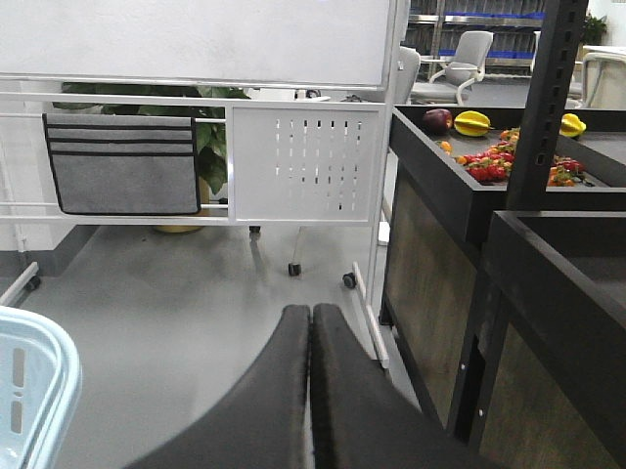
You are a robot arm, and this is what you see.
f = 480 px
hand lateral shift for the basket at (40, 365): left by 7.1 inches
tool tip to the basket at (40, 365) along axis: 6.8 inches
